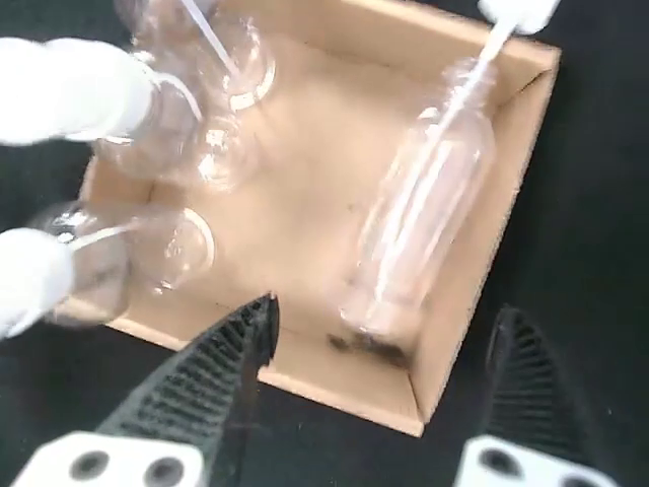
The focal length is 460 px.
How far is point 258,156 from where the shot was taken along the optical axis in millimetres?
233

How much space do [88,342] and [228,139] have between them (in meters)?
0.13

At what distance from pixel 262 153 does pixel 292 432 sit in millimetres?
146

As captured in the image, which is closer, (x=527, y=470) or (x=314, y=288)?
(x=527, y=470)

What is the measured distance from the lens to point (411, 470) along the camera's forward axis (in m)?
0.24

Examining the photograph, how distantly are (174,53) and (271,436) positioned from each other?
0.630 feet

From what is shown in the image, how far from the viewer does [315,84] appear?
23.0 centimetres

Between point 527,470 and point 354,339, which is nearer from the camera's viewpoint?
point 527,470

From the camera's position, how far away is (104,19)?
233 millimetres

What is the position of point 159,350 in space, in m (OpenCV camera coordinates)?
(-0.092, 0.057, 0.245)

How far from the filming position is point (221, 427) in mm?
85

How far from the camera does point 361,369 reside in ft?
0.73

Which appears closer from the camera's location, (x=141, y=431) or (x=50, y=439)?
(x=141, y=431)

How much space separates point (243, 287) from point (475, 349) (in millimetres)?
124

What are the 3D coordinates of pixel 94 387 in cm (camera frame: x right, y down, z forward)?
(-12.9, 7.8, 25.0)

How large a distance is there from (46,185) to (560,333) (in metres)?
0.28

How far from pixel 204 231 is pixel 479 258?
138mm

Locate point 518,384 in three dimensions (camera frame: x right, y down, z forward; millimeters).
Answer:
(38, 29, 95)

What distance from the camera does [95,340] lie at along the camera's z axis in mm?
247

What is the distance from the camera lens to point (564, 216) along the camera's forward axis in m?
0.23

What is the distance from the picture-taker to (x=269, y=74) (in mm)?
232
